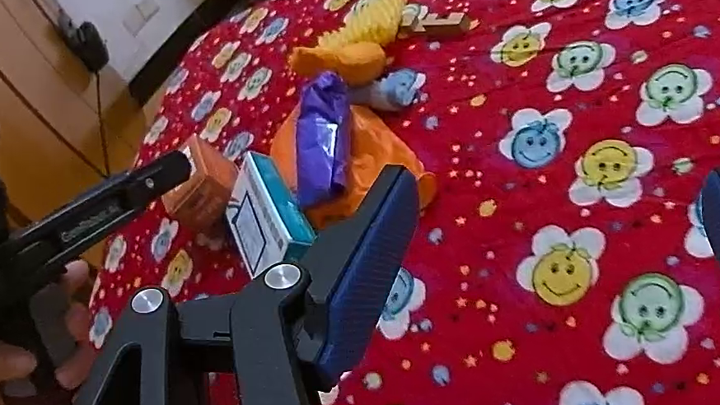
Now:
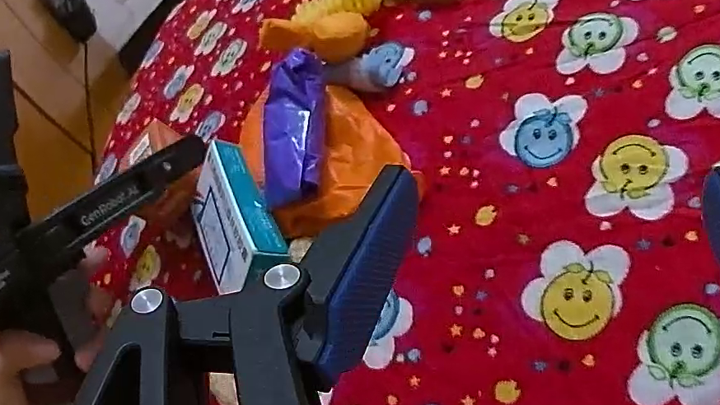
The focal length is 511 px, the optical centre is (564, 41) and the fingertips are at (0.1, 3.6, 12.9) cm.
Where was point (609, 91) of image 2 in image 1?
[590, 105]
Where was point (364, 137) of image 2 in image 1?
[384, 147]
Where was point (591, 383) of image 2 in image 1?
[572, 340]
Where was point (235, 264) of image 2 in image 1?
[270, 254]
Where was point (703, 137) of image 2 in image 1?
[667, 139]
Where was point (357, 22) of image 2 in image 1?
[375, 51]
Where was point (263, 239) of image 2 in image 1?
[297, 231]
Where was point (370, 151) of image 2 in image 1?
[388, 159]
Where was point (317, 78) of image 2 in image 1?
[343, 97]
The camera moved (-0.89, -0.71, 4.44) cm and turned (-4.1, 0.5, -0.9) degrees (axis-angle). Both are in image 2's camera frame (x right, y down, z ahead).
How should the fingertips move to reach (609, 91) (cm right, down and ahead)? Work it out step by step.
Same point in image 1: (590, 105)
Lens distortion: small
With the camera's turn undone = (590, 105) rotated by (4.1, -0.5, 0.9) degrees = (585, 68)
Disparity in x = 585 - 609 = -24 px
Pixels from centre = 585 - 564 = 21 px
Depth = (focal length × move right - pixels from centre × move ahead) / disparity = (511 × (-0.89) - 21 × 4.44) / (-24) = (-454.79 - 93.24) / (-24) = -548.03 / (-24) = 22.8 cm
Right of the camera = (x - centre x) × depth / focal length = (609 - 564) × 22.8 / 511 = 2.0 cm
Down from the camera = (y - centre y) × depth / focal length = (91 - 41) × 22.8 / 511 = 2.2 cm
Offset = (right, down, depth) - fingertips = (2.0, 2.2, 22.8) - (0.1, 3.6, 12.9) = (1.9, -1.4, 9.9) cm
Between the fingers? no
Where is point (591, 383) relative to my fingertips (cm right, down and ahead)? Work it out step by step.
Same point in image 1: (572, 340)
Lens distortion: too large to triangulate
Depth by eye ≈ 14.1 cm
Right of the camera ≈ 0.9 cm
Down from the camera ≈ 11.3 cm
Offset = (right, down, depth) - fingertips = (0.9, 11.3, 14.1) - (0.1, 3.6, 12.9) = (0.8, 7.7, 1.2) cm
Between the fingers? no
